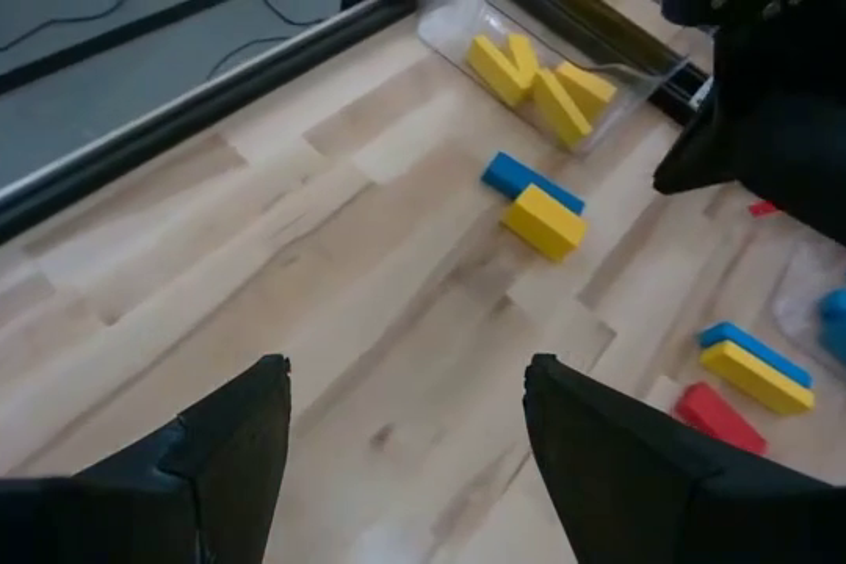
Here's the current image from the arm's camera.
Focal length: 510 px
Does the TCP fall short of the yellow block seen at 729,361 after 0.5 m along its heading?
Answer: No
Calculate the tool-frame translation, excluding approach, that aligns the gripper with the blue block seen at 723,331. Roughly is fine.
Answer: The alignment correction needed for the blue block seen at 723,331 in the end effector's frame is 0.28 m to the right and 0.12 m down.
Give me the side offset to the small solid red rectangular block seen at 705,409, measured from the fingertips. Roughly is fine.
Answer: 0.25 m to the right, approximately.
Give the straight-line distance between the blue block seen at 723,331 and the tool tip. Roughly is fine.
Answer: Approximately 0.40 m.
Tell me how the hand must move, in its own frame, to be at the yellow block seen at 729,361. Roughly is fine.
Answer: Move the gripper 0.28 m to the right, 0.13 m down and 0.25 m forward.
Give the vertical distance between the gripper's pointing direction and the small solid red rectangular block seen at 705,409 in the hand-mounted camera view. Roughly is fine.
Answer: Moving 0.16 m down aligns it.
